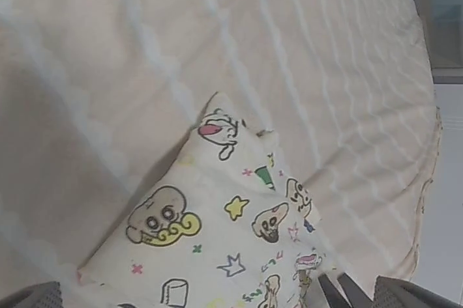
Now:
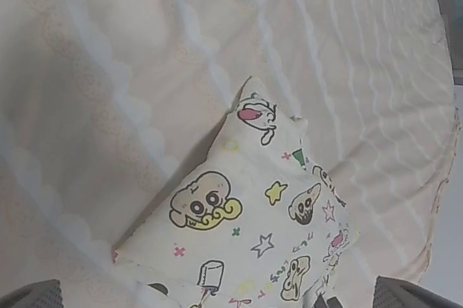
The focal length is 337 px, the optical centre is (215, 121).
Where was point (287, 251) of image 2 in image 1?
[258, 271]
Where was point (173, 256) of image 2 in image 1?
[131, 274]
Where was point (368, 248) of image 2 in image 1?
[352, 254]
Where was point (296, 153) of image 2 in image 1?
[260, 170]
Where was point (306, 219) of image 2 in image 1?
[272, 238]
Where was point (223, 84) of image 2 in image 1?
[186, 101]
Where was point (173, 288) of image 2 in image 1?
out of view
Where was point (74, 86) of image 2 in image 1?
[31, 114]
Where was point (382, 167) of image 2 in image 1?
[362, 172]
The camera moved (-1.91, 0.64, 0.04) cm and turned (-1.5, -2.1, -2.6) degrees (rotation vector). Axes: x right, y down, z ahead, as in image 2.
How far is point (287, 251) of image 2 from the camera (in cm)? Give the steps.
Match in image 1: (258, 271)
Lens distortion: too large to triangulate
Estimated depth ≈ 28.6 cm
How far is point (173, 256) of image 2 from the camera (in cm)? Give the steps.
Match in image 1: (131, 274)
Lens distortion: too large to triangulate
Estimated depth ≈ 21.6 cm
